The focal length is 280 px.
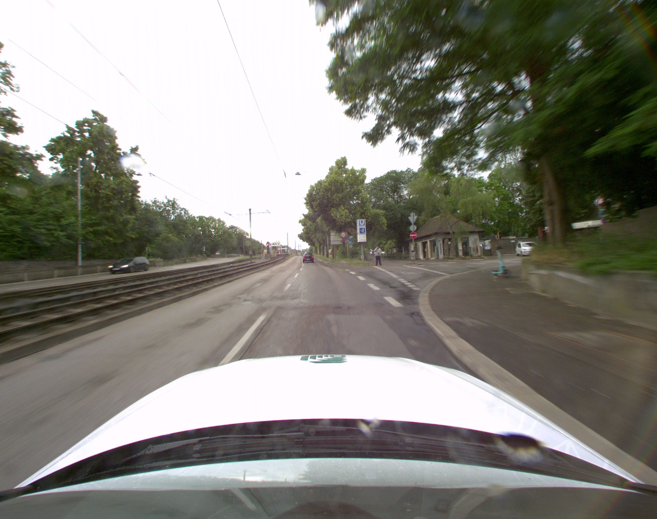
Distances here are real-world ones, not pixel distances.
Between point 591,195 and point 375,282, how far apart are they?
9.94 metres

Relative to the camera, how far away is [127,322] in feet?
19.6

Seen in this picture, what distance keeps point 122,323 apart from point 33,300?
14.9ft

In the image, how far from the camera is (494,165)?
6603mm

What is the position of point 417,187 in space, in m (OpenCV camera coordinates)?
(9.56, -7.64, 30.02)

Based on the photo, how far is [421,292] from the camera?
9396mm

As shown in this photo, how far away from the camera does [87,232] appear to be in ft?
82.7

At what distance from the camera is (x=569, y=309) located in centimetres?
585

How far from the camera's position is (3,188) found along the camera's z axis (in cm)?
2019

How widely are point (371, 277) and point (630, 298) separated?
9946 millimetres

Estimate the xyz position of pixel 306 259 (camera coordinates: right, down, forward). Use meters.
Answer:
(-3.34, -0.05, 40.78)

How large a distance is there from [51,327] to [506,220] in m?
71.9

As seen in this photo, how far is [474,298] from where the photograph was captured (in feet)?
25.7

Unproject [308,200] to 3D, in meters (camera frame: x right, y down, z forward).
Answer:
(-2.29, -6.73, 31.71)

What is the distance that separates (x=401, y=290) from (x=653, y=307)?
19.9ft

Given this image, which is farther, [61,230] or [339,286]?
[61,230]

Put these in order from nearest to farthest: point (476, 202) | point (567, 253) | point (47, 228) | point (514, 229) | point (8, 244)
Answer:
point (567, 253), point (8, 244), point (47, 228), point (476, 202), point (514, 229)

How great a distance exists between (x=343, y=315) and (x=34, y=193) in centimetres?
3044

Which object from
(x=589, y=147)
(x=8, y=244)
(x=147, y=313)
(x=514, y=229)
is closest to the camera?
(x=589, y=147)

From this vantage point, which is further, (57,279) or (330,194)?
(330,194)

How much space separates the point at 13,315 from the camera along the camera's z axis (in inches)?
240

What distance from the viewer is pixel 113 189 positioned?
27366mm
